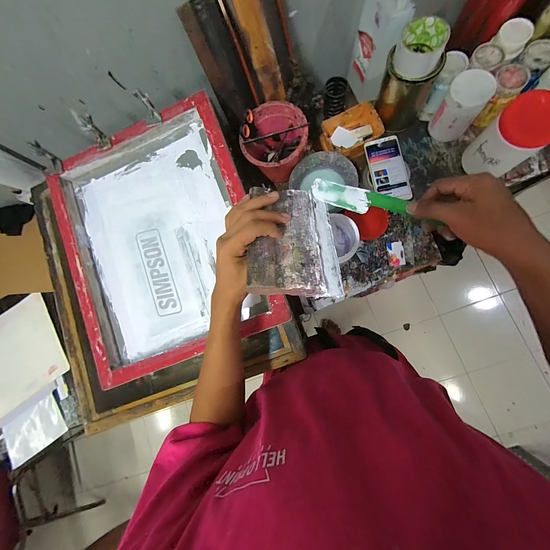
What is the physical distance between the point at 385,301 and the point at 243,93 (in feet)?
3.718

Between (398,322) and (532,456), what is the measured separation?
32.67 inches

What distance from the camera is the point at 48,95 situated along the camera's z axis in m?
0.527

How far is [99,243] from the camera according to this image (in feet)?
1.768

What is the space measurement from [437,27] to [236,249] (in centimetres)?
57.8

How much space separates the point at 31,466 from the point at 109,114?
68.14 inches

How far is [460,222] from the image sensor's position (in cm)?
27.1

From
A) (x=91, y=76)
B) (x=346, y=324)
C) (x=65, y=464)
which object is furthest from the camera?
(x=65, y=464)

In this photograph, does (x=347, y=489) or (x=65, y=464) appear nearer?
(x=347, y=489)

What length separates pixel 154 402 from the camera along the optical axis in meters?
0.488

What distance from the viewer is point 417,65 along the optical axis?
0.462 meters

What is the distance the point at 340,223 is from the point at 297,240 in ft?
0.885

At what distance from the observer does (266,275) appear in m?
0.272

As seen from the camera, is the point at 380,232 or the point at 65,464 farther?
the point at 65,464

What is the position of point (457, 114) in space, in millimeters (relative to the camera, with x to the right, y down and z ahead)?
(387, -339, 504)

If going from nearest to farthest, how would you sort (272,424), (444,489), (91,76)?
(444,489)
(272,424)
(91,76)

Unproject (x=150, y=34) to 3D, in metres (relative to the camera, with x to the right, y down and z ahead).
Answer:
(-0.258, -0.499, 0.494)

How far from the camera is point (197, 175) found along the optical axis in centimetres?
51.6

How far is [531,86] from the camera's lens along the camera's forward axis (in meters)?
0.502

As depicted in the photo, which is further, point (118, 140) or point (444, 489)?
point (118, 140)

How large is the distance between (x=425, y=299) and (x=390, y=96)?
1052 millimetres

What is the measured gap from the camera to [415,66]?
463 millimetres

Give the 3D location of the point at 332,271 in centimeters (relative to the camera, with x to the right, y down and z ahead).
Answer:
(7.2, -0.4, 29.6)
